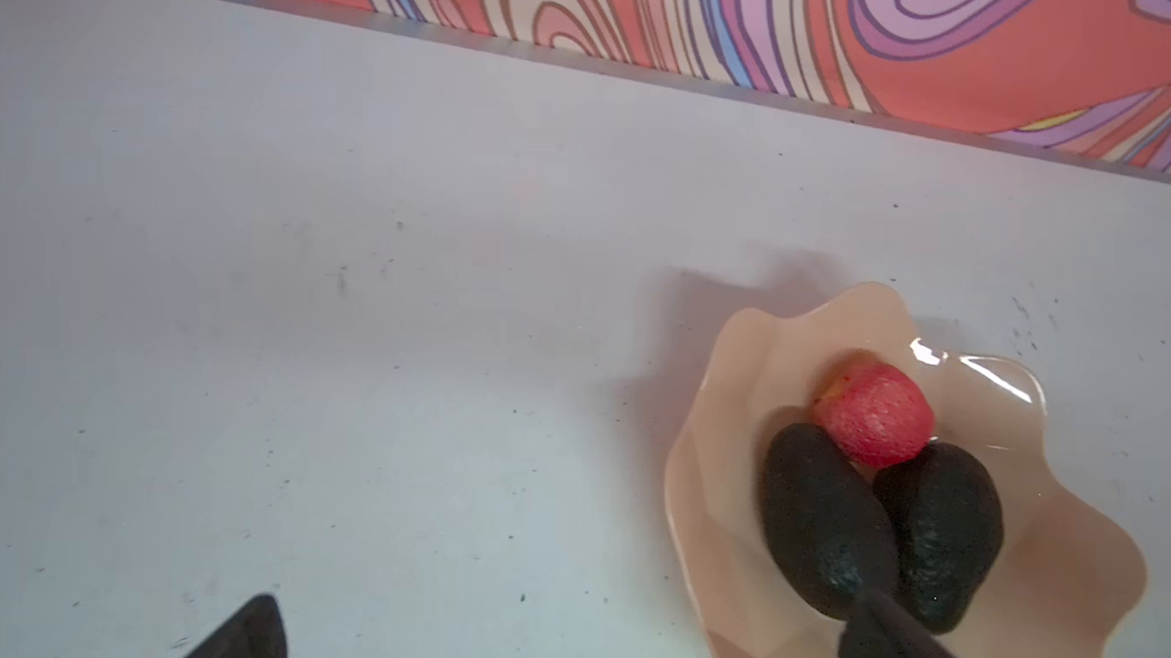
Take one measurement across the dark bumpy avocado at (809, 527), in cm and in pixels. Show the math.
Physical size ≈ 5.8 cm
Opposite edges: (770, 551), (870, 491)
Apparent size = √((870 − 770)² + (551 − 491)²) = 117 px
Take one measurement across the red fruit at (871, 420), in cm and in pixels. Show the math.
Physical size ≈ 5.1 cm
Opposite edges: (844, 453), (907, 377)
Apparent size = √((907 − 844)² + (453 − 377)²) = 99 px
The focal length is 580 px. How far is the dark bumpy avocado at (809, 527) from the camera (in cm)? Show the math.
Depth = focal length × physical size ÷ apparent size = 580 × 5.8 ÷ 117 = 28.8 cm
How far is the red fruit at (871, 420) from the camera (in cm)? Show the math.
Depth = focal length × physical size ÷ apparent size = 580 × 5.1 ÷ 99 = 29.9 cm
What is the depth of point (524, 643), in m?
0.29
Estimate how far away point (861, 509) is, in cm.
28.8
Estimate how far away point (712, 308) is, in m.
0.39
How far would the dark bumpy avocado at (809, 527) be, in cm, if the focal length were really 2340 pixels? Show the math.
Depth = focal length × physical size ÷ apparent size = 2340 × 5.8 ÷ 117 = 116.0 cm
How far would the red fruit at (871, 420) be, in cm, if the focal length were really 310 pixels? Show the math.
Depth = focal length × physical size ÷ apparent size = 310 × 5.1 ÷ 99 = 16.0 cm
